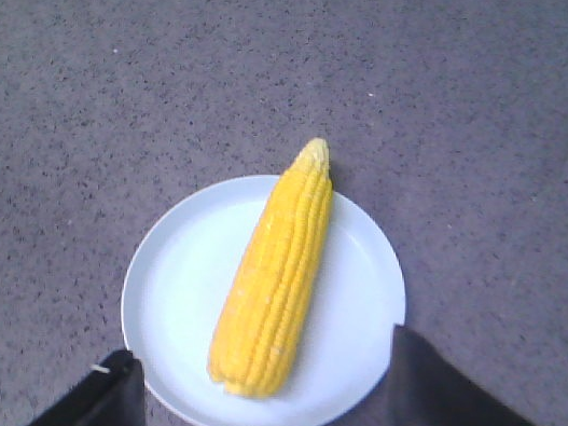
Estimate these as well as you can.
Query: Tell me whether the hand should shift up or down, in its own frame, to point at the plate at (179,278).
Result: down
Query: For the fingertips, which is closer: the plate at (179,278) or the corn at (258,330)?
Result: the corn
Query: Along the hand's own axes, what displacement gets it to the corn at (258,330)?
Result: 0.2 inches to the left; 3.3 inches down; 6.6 inches forward
